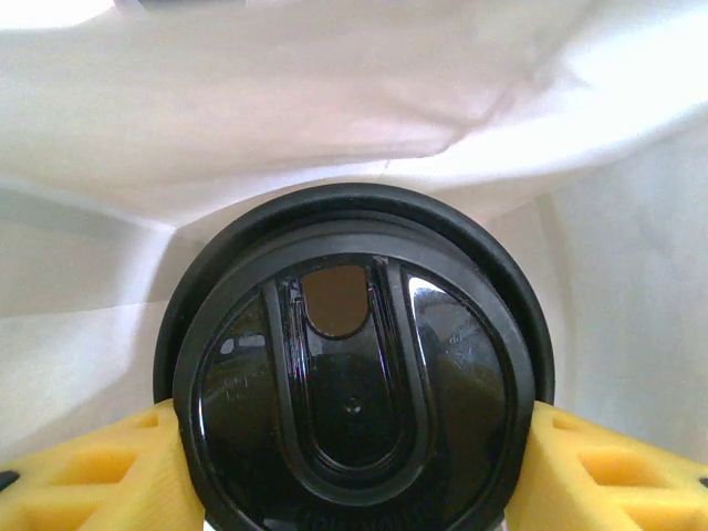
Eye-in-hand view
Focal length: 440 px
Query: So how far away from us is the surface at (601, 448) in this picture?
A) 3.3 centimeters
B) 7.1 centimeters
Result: B) 7.1 centimeters
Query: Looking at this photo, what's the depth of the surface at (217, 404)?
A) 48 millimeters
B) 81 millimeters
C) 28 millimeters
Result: B) 81 millimeters
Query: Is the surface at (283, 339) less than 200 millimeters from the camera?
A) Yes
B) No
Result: A) Yes
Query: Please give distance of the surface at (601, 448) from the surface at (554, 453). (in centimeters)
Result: 0.7 centimeters.
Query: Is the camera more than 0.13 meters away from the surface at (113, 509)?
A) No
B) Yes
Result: A) No
